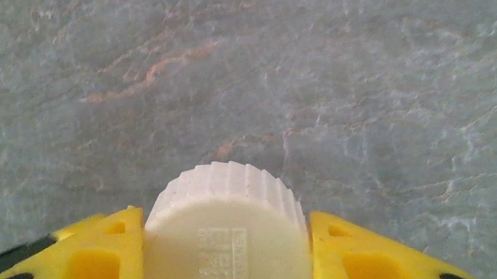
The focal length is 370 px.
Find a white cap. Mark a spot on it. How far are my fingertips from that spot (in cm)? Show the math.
Where the fingertips would meet: at (235, 232), depth ≈ 9.3 cm
White cap: at (226, 239), depth ≈ 8.0 cm
Ahead = object depth − fingertip depth = 8.0 − 9.3 = -1.3 cm
Right of the fingertips ≈ -0.2 cm
Down from the fingertips ≈ -0.4 cm
Distance = √(ahead² + right² + down²) = √((-1.3)² + (-0.2)² + (-0.4)²) = 1.4 cm
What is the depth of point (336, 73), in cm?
32.4
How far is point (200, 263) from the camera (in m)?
0.081
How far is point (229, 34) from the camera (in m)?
0.360
